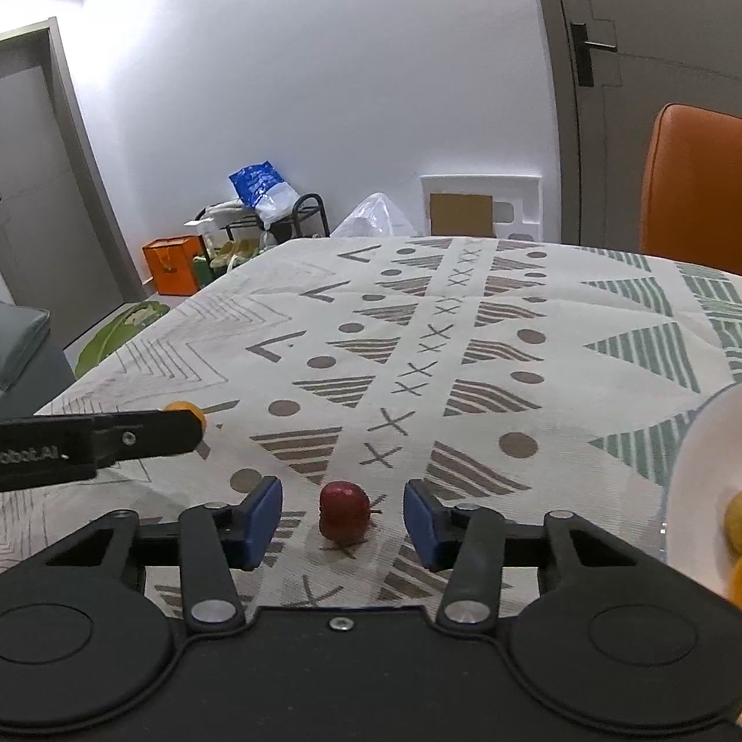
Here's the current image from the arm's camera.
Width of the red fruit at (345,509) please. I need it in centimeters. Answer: 2.1 cm
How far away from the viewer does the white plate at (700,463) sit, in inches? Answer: 4.8 in
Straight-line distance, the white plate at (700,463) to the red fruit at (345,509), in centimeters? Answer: 14.6 cm
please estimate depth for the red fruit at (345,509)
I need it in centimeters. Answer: 16.7 cm
